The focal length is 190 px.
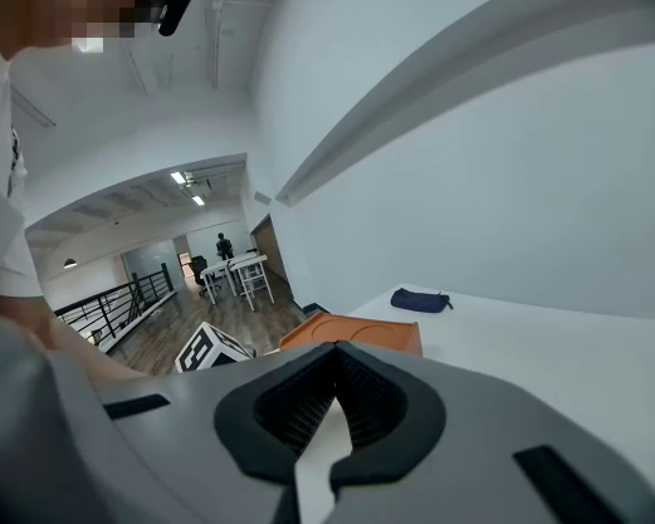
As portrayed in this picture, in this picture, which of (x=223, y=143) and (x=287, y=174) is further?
(x=223, y=143)

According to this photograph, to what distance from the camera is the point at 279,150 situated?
147.3cm

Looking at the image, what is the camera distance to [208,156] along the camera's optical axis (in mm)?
1808

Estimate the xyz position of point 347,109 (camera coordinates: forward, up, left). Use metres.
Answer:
(0.642, 0.626, -0.078)

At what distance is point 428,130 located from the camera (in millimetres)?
546

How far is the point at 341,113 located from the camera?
68.3 centimetres

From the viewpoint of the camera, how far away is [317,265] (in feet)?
6.549

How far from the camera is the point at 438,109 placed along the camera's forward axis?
47.7 cm

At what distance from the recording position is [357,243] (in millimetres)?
1215

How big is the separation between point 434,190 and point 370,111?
445 mm

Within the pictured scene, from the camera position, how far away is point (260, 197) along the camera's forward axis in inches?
86.54

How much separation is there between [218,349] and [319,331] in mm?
260

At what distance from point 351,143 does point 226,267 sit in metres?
3.703

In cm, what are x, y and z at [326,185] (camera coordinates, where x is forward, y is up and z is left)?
(132.1, 56.1, 1.2)

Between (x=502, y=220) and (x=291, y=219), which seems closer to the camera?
(x=502, y=220)

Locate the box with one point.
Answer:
[351,336]

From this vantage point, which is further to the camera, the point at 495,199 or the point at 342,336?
the point at 495,199

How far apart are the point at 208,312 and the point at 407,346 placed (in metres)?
3.915
